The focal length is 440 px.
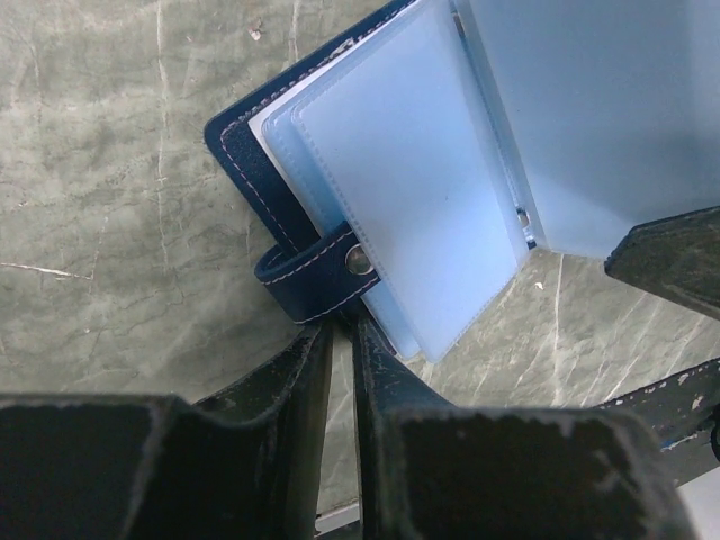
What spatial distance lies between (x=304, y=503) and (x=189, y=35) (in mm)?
111

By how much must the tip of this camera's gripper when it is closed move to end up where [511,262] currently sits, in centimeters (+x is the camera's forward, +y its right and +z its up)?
(0.6, 5.2, 2.2)

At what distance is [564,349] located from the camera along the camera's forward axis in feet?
0.710

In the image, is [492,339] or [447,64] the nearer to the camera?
[447,64]

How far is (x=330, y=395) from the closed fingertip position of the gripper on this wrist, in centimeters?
3.4

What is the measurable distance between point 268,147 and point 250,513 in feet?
0.247

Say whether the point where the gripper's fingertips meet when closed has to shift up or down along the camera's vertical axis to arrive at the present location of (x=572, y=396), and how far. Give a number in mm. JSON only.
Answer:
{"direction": "down", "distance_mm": 48}

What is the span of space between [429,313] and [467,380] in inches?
2.92

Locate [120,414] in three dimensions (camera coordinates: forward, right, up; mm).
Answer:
(33, -18, -11)

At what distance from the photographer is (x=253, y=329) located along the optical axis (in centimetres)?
14.2

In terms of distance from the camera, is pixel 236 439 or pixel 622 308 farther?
pixel 622 308

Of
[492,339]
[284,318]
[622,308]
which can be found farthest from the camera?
[622,308]

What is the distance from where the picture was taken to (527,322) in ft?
0.645

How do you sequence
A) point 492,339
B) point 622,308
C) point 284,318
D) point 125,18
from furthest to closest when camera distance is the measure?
point 622,308
point 492,339
point 284,318
point 125,18

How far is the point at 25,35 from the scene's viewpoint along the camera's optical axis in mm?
93

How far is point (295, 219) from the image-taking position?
0.374ft

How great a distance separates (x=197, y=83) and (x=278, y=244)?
0.048m

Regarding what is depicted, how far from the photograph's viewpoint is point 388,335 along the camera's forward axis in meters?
0.138

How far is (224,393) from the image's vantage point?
0.082 metres

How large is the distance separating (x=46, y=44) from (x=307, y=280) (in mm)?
79

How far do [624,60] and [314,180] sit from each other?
0.072 meters

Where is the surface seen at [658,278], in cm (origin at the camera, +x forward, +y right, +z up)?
(10.0, 6.9, -0.1)

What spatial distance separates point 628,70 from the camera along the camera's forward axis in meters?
0.092

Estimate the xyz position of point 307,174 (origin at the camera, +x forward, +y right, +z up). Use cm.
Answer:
(10.5, -1.2, 2.3)

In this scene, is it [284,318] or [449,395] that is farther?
[449,395]

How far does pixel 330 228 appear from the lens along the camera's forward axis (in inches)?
4.52

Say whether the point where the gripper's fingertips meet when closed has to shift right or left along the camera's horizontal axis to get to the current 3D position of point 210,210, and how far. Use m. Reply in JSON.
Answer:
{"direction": "left", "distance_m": 0.042}
